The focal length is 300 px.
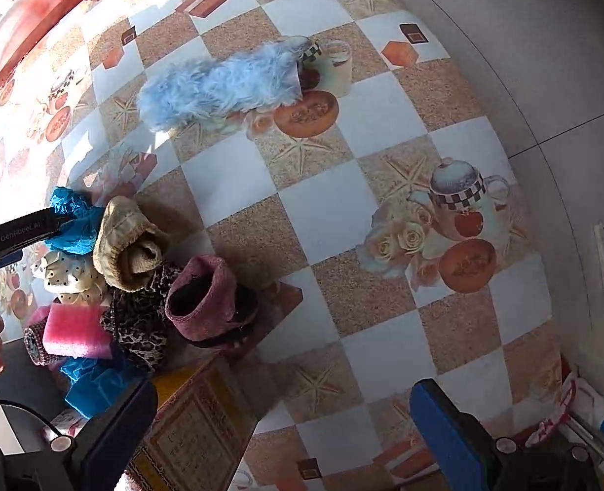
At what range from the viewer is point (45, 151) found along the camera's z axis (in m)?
0.26

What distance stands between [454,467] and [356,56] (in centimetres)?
27.8

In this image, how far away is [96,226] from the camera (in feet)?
0.72

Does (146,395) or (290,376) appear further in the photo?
(290,376)

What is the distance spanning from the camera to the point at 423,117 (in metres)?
0.22

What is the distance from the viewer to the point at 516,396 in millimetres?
206

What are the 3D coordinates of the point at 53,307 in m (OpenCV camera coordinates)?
(-0.230, 0.048, 0.209)

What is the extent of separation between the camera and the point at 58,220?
193 millimetres

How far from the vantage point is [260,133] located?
235 millimetres

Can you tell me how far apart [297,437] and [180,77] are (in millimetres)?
315

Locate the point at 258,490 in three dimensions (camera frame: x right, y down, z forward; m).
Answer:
(-0.041, 0.247, 0.234)

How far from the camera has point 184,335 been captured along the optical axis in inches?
7.59

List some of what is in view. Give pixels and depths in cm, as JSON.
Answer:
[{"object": "patterned box", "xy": [185, 457], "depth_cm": 13.4}]

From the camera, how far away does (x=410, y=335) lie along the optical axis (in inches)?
8.75

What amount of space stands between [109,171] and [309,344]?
249mm

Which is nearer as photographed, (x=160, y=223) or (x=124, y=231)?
(x=124, y=231)

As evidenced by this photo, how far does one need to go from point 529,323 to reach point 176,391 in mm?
286
